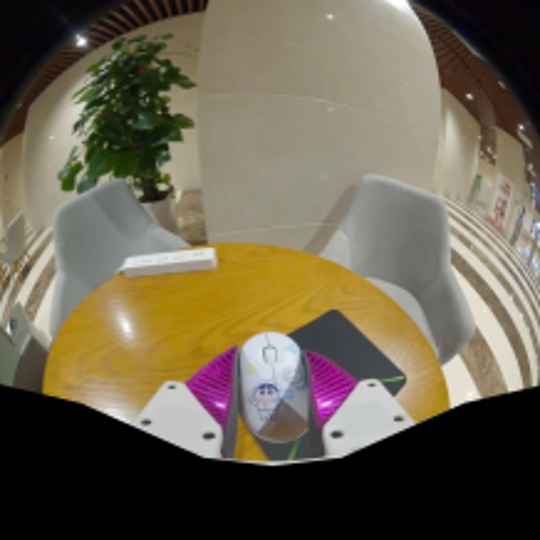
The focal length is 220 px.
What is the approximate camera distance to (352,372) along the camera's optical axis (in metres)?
0.29

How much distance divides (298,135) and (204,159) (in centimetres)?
39.0

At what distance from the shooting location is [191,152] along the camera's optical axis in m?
2.68

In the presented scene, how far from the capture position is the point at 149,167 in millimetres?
992

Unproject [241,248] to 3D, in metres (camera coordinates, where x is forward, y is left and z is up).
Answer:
(0.542, 0.072, 0.053)

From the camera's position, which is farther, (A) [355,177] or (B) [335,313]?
(A) [355,177]

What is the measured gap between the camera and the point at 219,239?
38.64 inches

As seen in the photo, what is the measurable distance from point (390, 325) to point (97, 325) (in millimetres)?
593

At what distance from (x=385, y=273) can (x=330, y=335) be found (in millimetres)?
754

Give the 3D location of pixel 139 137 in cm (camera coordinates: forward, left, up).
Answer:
(103.6, 87.3, 88.2)

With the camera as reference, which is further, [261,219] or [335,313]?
[261,219]

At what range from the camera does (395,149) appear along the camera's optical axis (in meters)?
0.87

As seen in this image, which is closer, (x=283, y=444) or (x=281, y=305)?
(x=283, y=444)

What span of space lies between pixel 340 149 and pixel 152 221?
0.96 m

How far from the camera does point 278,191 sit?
905 millimetres

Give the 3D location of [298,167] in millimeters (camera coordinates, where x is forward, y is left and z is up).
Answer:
(850, -121, 440)

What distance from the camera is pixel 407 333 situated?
34.6 cm

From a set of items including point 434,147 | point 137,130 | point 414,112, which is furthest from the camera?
point 137,130

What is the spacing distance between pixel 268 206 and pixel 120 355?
32.38 inches

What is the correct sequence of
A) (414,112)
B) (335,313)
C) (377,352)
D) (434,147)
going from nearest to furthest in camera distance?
1. (377,352)
2. (335,313)
3. (414,112)
4. (434,147)

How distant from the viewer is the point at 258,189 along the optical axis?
87.7 centimetres

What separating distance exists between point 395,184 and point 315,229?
1.527 ft

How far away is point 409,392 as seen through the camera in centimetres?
25.1
